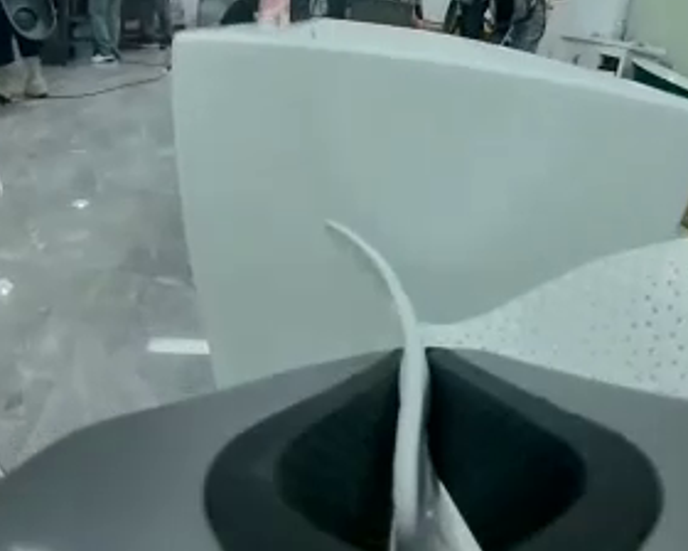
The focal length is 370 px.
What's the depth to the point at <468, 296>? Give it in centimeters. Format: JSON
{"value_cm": 49.5}
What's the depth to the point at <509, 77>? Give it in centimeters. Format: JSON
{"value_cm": 30.8}
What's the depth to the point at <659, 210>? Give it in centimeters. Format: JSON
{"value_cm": 41.7}
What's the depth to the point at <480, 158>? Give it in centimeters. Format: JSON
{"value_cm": 36.6}
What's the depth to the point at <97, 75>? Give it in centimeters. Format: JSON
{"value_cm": 263.3}
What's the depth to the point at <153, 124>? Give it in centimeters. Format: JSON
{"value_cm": 178.9}
